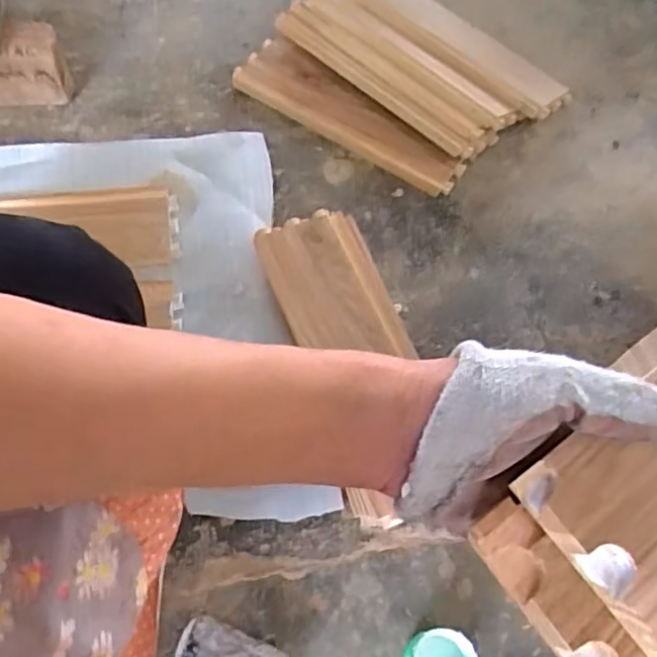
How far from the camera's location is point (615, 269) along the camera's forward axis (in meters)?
0.890

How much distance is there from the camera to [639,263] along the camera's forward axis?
0.889m

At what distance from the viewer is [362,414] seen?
253mm

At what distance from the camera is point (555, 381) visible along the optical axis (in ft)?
0.805

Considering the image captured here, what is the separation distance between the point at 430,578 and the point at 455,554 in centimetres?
3.9

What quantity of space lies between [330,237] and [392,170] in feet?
0.698

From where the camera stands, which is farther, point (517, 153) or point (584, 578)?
point (517, 153)

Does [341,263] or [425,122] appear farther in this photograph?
[425,122]

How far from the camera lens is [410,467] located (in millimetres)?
250

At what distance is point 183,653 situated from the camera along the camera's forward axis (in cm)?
61.0

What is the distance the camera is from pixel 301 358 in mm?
256

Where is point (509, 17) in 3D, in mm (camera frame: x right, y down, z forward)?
(307, -527, 1096)

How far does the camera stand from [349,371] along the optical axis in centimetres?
25.6

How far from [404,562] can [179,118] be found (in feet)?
2.319

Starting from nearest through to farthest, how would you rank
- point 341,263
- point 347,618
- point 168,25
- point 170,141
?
point 347,618 < point 341,263 < point 170,141 < point 168,25

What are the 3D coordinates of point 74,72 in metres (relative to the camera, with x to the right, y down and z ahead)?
(-0.401, -0.404, 0.995)

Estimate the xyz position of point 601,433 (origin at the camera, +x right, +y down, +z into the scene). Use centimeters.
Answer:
(10.7, 4.1, 25.4)

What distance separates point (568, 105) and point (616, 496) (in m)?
0.946

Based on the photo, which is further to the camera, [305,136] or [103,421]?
[305,136]

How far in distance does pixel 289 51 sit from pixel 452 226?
1.237 feet

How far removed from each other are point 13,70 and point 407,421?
0.873m

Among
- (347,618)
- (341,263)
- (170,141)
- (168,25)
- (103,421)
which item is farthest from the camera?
(168,25)

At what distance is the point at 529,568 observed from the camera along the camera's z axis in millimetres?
257
